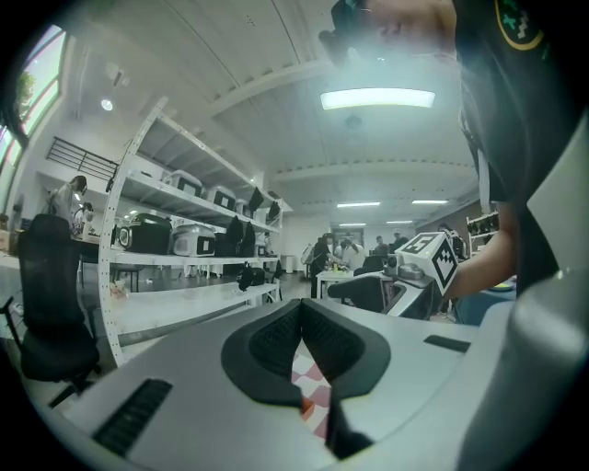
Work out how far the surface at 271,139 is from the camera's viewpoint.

Around 2051 mm

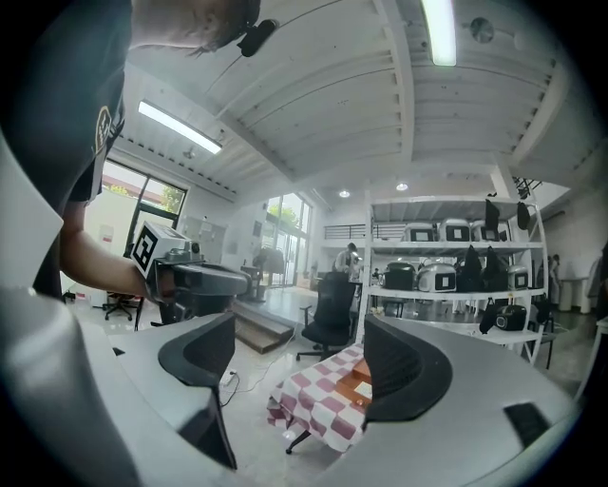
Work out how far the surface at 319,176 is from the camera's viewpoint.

Around 2338 mm

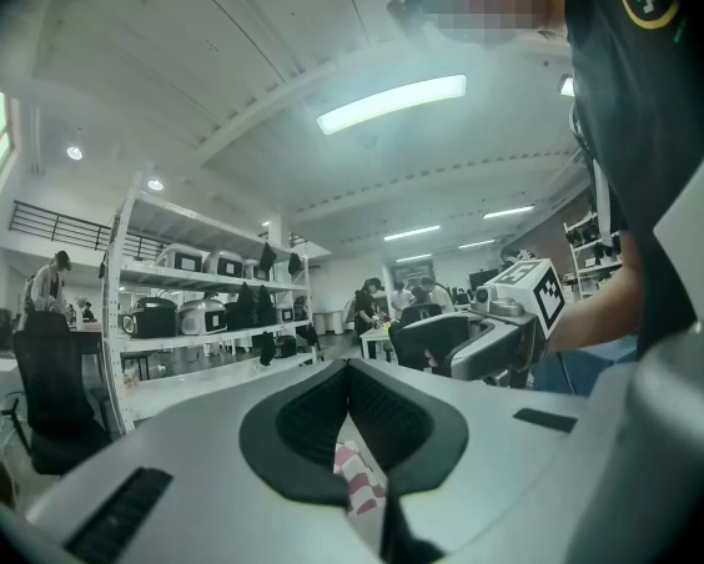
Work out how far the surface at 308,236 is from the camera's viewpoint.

Around 3932 mm

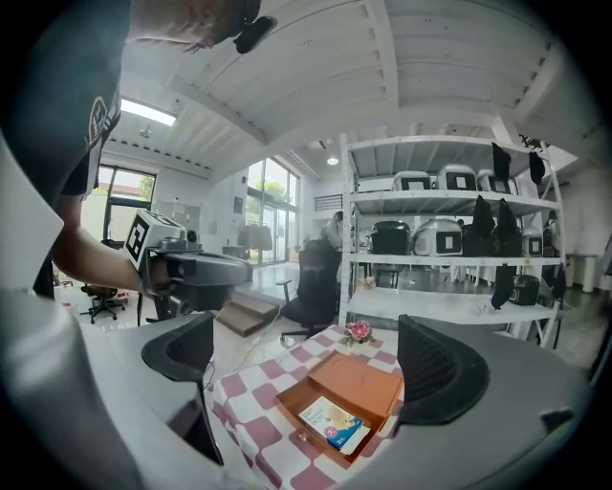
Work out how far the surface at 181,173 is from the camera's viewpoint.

Around 2385 mm

